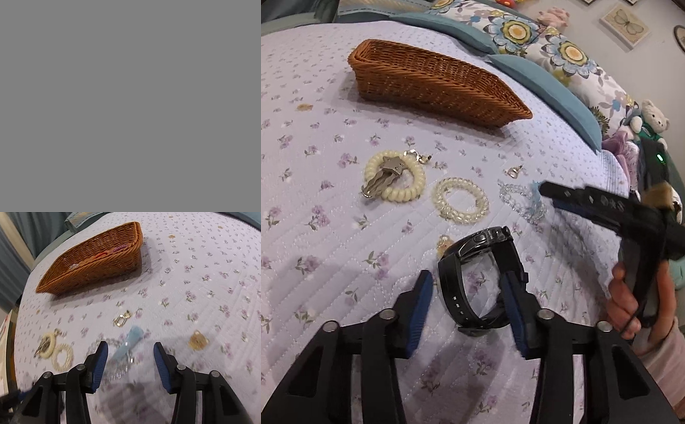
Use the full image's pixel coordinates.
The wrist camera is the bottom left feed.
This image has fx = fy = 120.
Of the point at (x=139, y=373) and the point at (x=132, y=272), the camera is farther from the point at (x=132, y=272).
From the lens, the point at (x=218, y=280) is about 14 cm away.
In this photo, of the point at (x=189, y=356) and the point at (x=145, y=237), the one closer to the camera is the point at (x=189, y=356).
